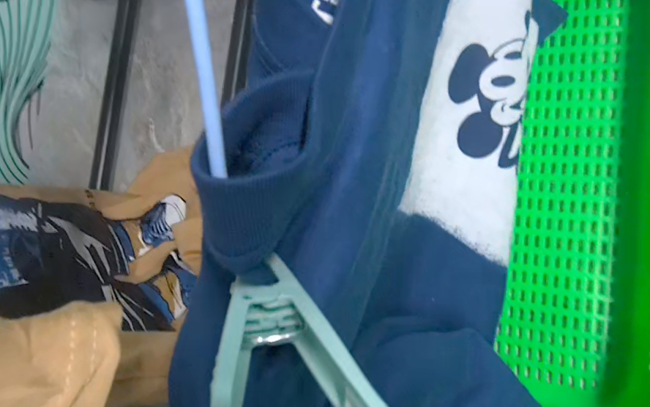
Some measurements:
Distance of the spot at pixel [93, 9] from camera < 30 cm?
No
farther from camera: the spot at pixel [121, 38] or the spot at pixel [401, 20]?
The spot at pixel [121, 38]
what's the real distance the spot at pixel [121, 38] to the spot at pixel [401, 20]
Approximately 46.7 cm
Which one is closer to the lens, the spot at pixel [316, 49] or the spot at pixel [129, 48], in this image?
The spot at pixel [316, 49]
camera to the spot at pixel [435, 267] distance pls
Approximately 28.2 cm
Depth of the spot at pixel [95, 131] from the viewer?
Approximately 56.4 cm
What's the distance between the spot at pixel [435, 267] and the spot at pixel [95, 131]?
Approximately 44.4 cm
